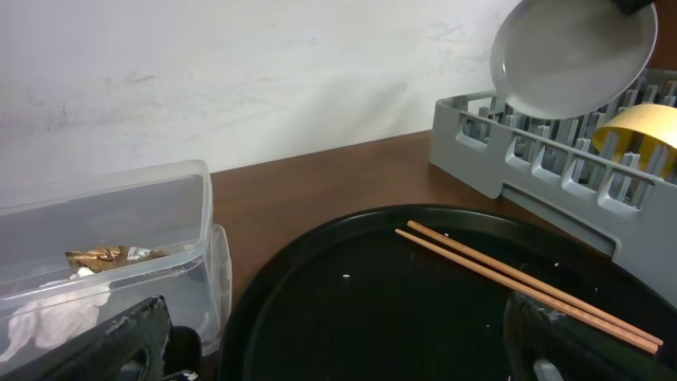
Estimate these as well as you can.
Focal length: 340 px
more distant: the spot at <577, 183> or the spot at <638, 102>: The spot at <638, 102>
direct distance the spot at <638, 102>–the spot at <80, 217>: 35.3 inches
closer: the spot at <629, 290> or the spot at <80, 217>: The spot at <629, 290>
